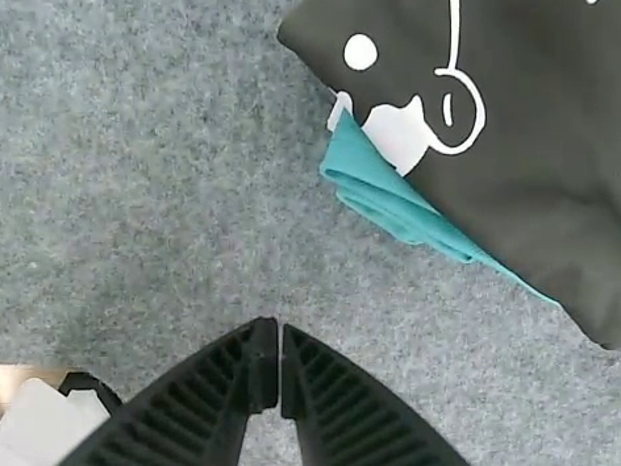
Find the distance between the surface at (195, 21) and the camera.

22 cm

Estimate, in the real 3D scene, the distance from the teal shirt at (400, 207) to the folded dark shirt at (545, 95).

6 cm

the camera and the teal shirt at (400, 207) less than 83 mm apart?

no

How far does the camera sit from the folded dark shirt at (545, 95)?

19 cm

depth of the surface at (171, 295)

25 cm

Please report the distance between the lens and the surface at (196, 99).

23 cm

